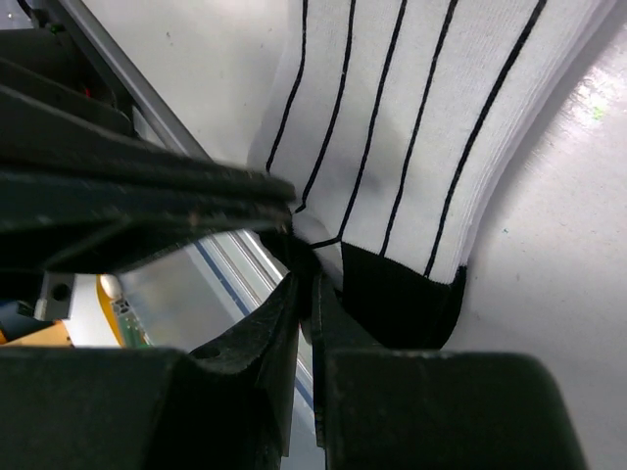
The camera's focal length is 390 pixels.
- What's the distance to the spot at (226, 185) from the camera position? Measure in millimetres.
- ~92 mm.
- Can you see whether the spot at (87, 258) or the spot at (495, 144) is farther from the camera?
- The spot at (87, 258).
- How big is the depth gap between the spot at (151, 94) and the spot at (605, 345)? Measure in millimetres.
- ~165 mm.
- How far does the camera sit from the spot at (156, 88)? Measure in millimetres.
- ~245 mm.
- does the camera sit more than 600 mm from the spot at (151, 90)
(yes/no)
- No.
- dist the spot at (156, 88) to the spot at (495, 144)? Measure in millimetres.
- ~224 mm.
